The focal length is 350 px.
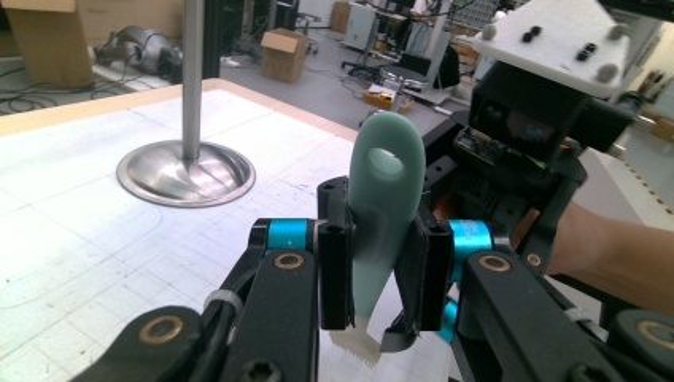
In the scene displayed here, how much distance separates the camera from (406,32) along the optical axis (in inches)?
134.04

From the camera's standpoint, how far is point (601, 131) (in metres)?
0.137

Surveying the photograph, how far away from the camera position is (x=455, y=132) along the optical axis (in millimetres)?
184

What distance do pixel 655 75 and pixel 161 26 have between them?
528.7 centimetres

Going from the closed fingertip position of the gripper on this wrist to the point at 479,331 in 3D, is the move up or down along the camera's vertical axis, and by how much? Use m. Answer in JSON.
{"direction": "down", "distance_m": 0.023}

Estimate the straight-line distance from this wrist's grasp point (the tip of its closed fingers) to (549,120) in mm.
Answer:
86

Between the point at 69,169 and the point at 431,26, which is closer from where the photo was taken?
the point at 69,169

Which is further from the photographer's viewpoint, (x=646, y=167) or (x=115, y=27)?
(x=646, y=167)

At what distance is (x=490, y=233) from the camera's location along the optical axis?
8.2cm

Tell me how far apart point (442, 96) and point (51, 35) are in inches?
123.31

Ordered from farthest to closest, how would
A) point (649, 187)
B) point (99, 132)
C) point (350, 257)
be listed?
point (649, 187) → point (99, 132) → point (350, 257)

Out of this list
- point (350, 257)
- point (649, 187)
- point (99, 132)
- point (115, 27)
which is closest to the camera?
point (350, 257)

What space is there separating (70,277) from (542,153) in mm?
315

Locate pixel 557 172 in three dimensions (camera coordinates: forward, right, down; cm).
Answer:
(15.9, 10.2, -0.8)

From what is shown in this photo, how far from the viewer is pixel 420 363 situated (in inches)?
10.25

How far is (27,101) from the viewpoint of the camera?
1735mm

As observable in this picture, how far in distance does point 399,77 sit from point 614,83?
209.9cm

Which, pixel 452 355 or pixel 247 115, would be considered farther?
pixel 247 115

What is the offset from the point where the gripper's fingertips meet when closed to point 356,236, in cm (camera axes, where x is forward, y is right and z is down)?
(-1.8, -0.4, 0.5)

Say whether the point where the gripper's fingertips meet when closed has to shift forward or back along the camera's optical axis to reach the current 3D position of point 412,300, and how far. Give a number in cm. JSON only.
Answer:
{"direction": "back", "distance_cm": 2.6}

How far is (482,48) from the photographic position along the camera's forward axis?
0.139 metres

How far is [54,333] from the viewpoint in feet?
0.714

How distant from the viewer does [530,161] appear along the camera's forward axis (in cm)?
16.1

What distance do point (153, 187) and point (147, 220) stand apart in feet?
0.168

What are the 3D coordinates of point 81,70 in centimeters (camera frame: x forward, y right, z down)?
(190.3, -142.1, -66.7)

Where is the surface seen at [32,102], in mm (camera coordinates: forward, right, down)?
(1737, -1546, -447)

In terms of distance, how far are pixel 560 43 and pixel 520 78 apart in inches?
0.70
